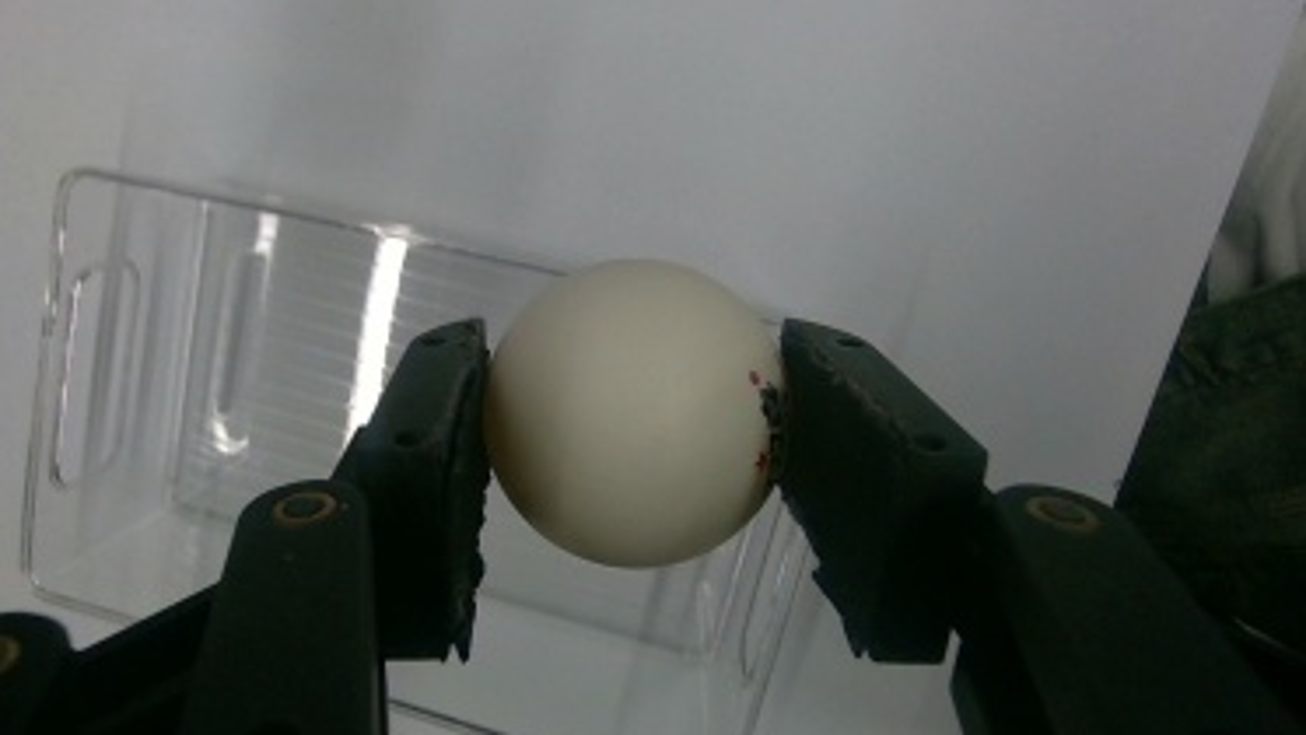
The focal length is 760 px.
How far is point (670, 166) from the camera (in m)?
0.294
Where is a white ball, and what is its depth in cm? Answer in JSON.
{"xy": [635, 376], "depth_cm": 7.9}
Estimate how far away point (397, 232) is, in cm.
31.4
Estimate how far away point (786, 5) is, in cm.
27.8
